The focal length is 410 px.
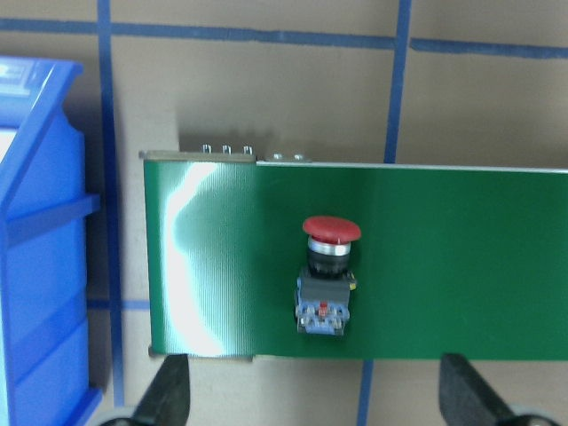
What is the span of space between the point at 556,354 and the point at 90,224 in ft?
1.306

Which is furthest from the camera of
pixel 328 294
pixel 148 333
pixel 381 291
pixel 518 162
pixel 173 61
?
pixel 148 333

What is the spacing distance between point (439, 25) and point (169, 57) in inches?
8.72

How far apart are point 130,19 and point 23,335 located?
0.249 meters

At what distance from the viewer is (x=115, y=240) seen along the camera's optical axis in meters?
0.367

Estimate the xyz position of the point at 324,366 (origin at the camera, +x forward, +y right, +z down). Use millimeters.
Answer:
(398, 37, 146)

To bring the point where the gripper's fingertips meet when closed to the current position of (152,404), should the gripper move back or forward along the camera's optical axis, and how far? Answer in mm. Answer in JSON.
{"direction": "back", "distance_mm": 48}

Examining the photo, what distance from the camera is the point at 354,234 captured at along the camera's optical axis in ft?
0.948

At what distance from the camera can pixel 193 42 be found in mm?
333

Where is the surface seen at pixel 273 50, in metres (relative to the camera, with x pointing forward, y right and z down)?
(0.335, -0.010, -0.134)

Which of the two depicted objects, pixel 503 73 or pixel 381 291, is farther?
pixel 503 73

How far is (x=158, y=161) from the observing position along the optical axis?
0.930 feet

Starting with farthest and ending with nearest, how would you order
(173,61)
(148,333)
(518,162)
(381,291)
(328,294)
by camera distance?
1. (148,333)
2. (518,162)
3. (173,61)
4. (381,291)
5. (328,294)

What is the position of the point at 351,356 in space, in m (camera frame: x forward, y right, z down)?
(0.315, 0.050, 0.109)

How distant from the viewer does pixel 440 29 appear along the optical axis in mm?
335

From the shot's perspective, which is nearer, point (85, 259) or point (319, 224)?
point (319, 224)

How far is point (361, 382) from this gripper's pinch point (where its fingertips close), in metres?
0.272

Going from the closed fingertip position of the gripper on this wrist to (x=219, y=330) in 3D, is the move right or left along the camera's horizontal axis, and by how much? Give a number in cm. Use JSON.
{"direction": "left", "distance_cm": 6.3}

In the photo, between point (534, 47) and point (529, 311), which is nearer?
point (529, 311)

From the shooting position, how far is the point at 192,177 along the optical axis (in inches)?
11.27

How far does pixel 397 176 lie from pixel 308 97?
4.23 inches

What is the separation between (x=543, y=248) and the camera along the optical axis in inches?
11.96

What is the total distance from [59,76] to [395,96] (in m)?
0.255

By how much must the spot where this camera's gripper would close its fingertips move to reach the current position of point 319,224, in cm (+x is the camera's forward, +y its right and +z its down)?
(12.9, 1.1, -5.1)

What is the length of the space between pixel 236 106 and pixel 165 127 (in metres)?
0.062

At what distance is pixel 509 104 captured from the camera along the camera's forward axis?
1.144 feet

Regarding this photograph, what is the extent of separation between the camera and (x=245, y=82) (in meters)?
0.340
